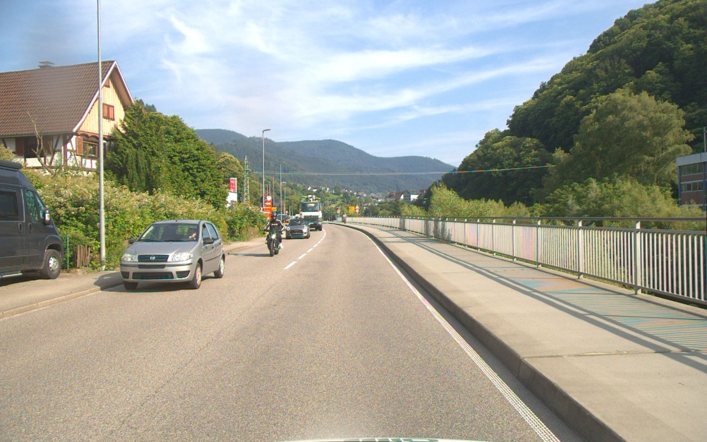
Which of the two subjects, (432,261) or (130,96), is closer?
(432,261)

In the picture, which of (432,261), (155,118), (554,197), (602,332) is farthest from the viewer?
(554,197)

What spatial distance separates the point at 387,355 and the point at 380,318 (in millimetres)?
2485

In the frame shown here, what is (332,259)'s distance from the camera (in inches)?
851

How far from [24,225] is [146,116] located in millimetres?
31286

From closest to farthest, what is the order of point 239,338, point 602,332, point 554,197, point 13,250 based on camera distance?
point 602,332 → point 239,338 → point 13,250 → point 554,197

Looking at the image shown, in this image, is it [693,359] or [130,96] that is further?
[130,96]

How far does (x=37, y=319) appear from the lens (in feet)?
29.6

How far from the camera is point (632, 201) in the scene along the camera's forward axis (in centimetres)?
6633

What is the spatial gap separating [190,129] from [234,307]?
36.5 m

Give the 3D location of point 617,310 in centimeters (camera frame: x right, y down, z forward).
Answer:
(344, 119, 793)

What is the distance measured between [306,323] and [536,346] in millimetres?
3568

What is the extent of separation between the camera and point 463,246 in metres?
23.7

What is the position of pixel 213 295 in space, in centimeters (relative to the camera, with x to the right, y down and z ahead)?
(-288, 148, 1173)

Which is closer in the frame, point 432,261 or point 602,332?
point 602,332

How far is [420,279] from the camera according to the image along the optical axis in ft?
45.8

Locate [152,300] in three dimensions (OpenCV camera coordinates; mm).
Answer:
(-3876, 1491, 11171)

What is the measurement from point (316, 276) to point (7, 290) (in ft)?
22.6

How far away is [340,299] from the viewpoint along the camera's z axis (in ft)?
36.4

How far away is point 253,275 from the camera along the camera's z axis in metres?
15.9

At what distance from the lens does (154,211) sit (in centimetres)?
2236

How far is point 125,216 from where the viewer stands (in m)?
18.4

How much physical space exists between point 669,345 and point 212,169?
41664mm
